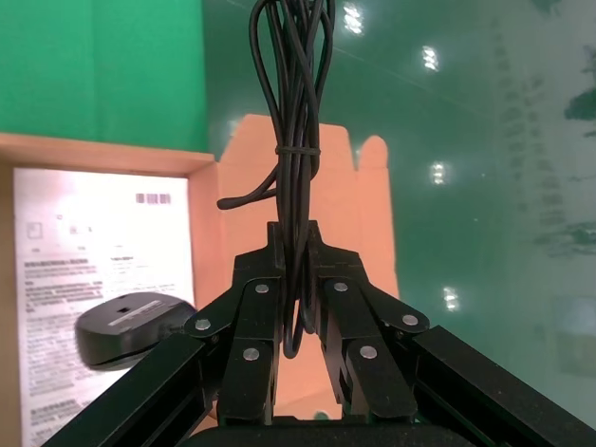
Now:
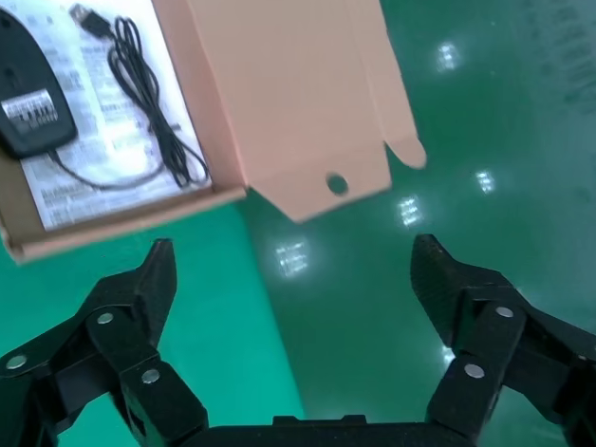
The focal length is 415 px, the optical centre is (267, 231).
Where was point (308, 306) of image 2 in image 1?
out of view
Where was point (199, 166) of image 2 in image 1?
hidden
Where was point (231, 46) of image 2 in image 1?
hidden
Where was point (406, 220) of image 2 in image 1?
hidden
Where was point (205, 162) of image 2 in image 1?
hidden
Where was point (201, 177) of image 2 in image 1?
hidden
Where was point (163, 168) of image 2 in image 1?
hidden
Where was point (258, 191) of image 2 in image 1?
hidden
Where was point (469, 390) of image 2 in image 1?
on the gripper
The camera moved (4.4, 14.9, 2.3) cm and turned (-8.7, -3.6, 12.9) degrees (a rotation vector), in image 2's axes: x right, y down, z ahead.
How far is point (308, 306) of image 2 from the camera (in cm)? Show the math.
Same point in image 1: out of view, so can't triangulate
Depth by eye ~ 44.6 cm
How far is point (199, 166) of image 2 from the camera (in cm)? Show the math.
Same point in image 1: hidden, so can't triangulate
Depth by eye ~ 38.7 cm
